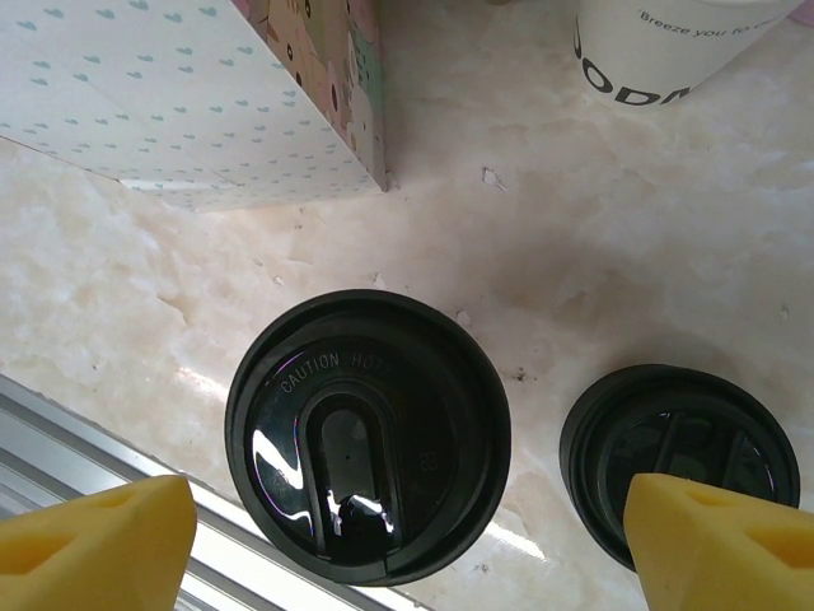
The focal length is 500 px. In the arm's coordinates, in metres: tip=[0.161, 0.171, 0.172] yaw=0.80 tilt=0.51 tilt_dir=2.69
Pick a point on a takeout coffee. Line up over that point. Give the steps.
Takeout coffee: at (369, 433)
Spot straight below the gripper: (436, 448)
Gap right in the image ≈ -0.018 m
Gap up in the image ≈ 0.005 m
Image right, in the arm's axes = (cos(yaw), sin(yaw)) = (cos(0.80), sin(0.80)) = (0.697, 0.717)
Image up, in the arm's axes = (-sin(yaw), cos(yaw)) = (-0.717, 0.697)
Move = gap right × image right + gap up × image up = -0.018 × (0.697, 0.717) + 0.005 × (-0.717, 0.697) = (-0.016, -0.009) m
New position = tip + move = (0.161, 0.171) + (-0.016, -0.009) = (0.145, 0.162) m
Length of the move = √((-0.016)² + (-0.009)²) = 0.018 m
Lined up to begin with (within 0.02 m)? 0.018 < 0.02, so yes
